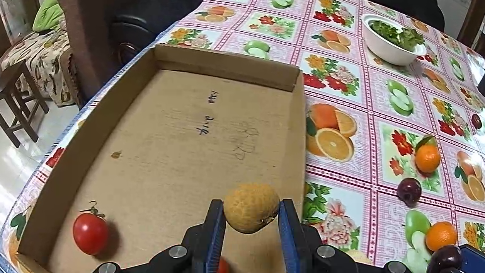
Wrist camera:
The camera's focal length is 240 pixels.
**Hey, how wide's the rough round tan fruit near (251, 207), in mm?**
Maybe 28 millimeters.

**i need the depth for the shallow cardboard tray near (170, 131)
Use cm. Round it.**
Depth: 24 centimeters.

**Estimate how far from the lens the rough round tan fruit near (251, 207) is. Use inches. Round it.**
The depth is 4 inches.

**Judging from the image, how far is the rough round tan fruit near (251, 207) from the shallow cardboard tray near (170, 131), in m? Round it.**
~0.16 meters

